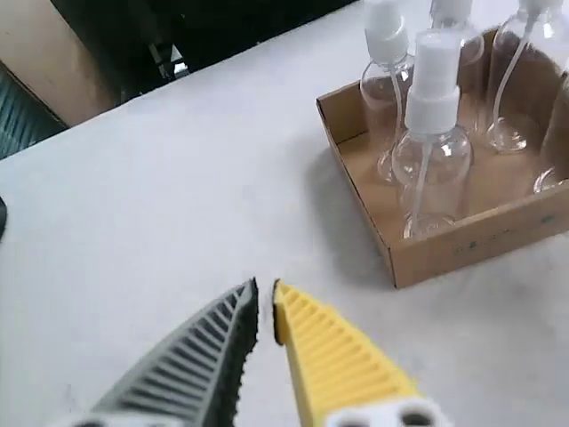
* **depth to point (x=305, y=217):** 38.0 centimeters
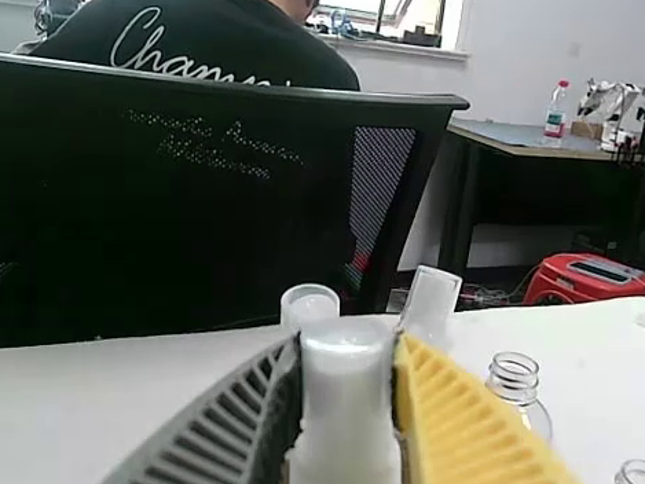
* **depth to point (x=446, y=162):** 221.0 centimeters
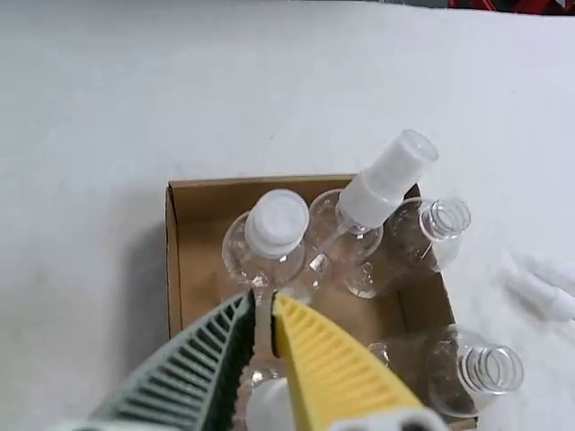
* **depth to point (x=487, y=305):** 27.5 centimeters
